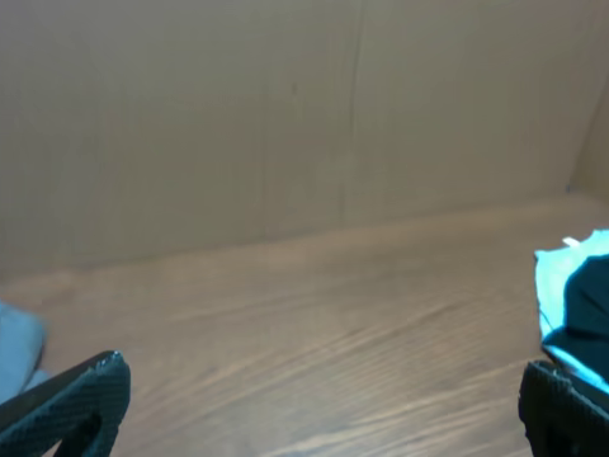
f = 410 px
**Question:** farther from camera: point (x=165, y=354) than point (x=492, y=28)?
Options: Yes | No
**Answer:** No

**Question:** farther from camera: point (x=458, y=158) than point (x=314, y=32)?
Options: No | Yes
**Answer:** Yes

**Question:** farther from camera: point (x=197, y=381) than point (x=198, y=26)?
Options: No | Yes
**Answer:** No

**Question:** From where this photo was taken, how far away is point (x=184, y=339)?
Options: 100.0 cm | 50.7 cm
**Answer:** 50.7 cm

**Question:** How far apart are point (x=198, y=26) and point (x=314, y=32) in real space, point to point?
Options: 15.7 cm | 9.4 cm
**Answer:** 15.7 cm

